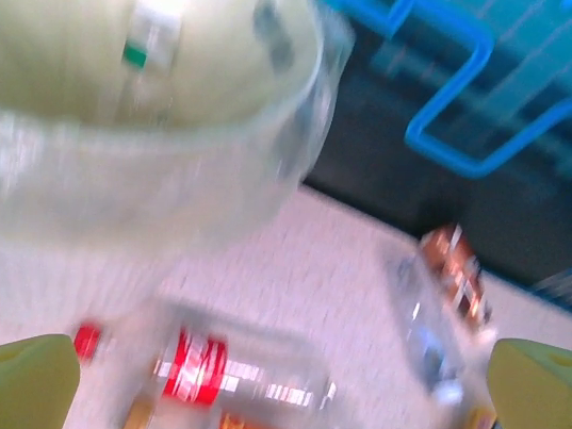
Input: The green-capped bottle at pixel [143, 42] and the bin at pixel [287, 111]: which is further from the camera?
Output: the green-capped bottle
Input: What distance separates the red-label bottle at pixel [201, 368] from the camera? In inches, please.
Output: 13.9 inches
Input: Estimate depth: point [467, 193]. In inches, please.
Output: 22.8 inches
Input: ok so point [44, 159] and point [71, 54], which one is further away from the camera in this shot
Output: point [71, 54]
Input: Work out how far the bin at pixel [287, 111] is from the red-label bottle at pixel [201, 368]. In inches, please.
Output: 9.8 inches
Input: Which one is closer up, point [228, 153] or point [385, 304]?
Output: point [228, 153]
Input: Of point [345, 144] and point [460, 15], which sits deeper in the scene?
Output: point [345, 144]
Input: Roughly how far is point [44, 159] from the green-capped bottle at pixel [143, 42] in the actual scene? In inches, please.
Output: 9.4 inches
